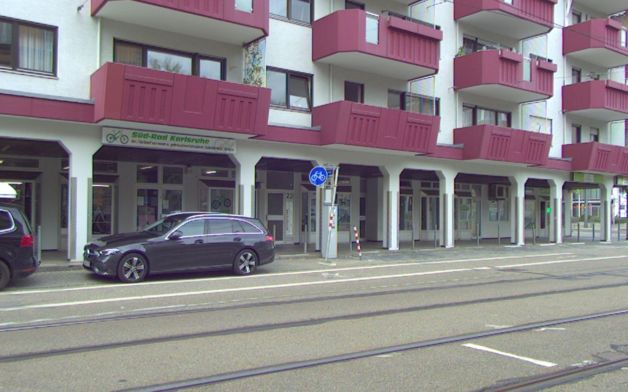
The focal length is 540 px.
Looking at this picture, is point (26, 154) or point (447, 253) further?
point (447, 253)

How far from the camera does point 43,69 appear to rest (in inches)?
500

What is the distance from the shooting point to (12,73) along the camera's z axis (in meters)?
12.2

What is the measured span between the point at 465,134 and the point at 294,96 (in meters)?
7.11

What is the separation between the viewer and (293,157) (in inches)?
706

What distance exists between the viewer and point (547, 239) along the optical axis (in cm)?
2648

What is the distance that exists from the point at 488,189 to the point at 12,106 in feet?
82.7

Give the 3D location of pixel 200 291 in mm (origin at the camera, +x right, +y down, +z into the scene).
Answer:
(-2038, 1642, 9387)

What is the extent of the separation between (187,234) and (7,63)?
5.92m

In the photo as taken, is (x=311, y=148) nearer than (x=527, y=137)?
Yes

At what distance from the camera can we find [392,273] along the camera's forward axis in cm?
1288

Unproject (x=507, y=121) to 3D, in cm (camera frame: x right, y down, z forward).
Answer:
(852, -318, 2511)

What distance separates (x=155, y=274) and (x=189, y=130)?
4.73m

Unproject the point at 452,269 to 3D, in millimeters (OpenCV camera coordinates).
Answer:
(3390, 1752, 13797)

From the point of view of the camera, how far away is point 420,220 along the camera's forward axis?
27.3m

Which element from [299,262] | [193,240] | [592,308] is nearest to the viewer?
[592,308]

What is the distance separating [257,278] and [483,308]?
16.3ft

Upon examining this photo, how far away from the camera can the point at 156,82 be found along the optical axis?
13.0 metres

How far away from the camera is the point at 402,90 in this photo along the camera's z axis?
20778 mm

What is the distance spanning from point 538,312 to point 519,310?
11.2 inches

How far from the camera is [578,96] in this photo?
1065 inches

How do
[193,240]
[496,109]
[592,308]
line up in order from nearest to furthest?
[592,308]
[193,240]
[496,109]

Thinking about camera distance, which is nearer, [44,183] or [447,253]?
[44,183]
